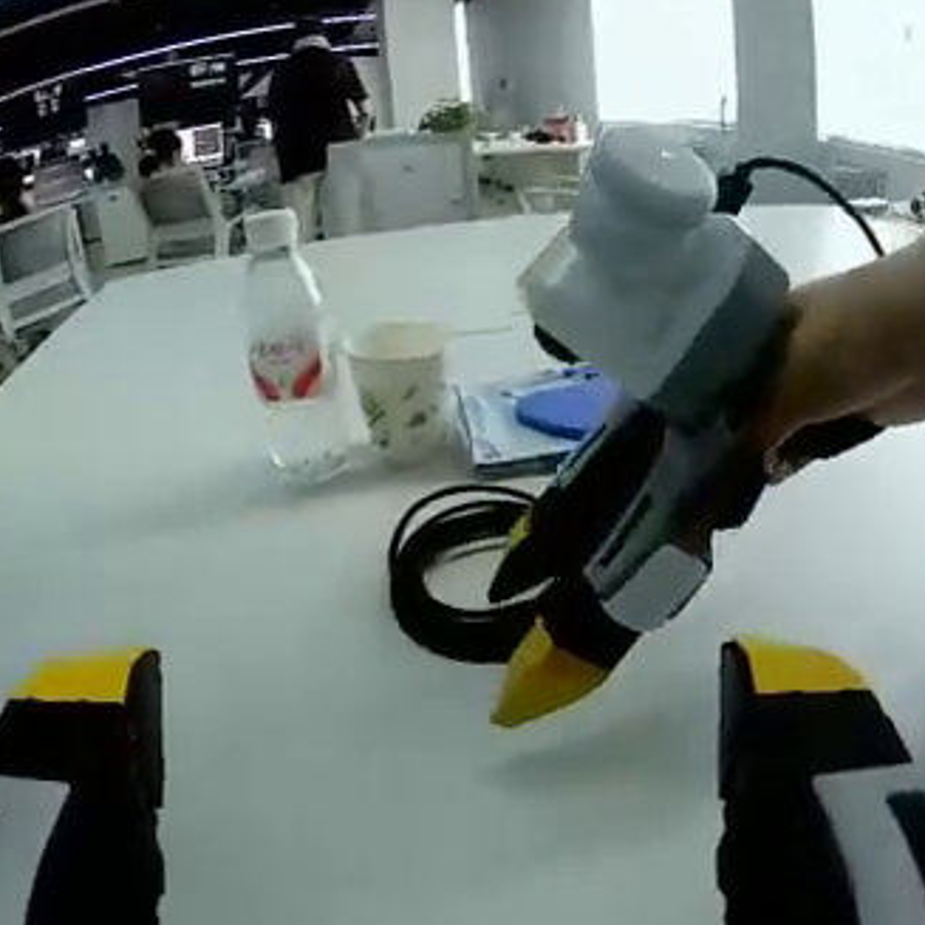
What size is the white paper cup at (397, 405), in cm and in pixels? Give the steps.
Physical size ≈ 9.6 cm
Edges: (397, 323), (397, 462)
Size in pixels = 462 − 323 = 139 px
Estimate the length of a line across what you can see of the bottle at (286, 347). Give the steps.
Physical size ≈ 4.9 cm
Edges: (249, 356), (326, 338)
Size in pixels = √((326 − 249)² + (356 − 338)²) = 79 px
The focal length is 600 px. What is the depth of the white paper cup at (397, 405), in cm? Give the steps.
Depth = focal length × physical size ÷ size in pixels = 600 × 9.6 ÷ 139 = 41.4 cm
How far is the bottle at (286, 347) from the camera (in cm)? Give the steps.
Depth = focal length × physical size ÷ size in pixels = 600 × 4.9 ÷ 79 = 37.2 cm
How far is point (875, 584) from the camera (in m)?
0.249
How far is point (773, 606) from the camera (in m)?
0.253
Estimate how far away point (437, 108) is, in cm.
379.9
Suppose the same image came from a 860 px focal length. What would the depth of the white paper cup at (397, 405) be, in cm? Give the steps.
Depth = focal length × physical size ÷ size in pixels = 860 × 9.6 ÷ 139 = 59.4 cm
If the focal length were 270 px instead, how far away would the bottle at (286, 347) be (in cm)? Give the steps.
Depth = focal length × physical size ÷ size in pixels = 270 × 4.9 ÷ 79 = 16.7 cm
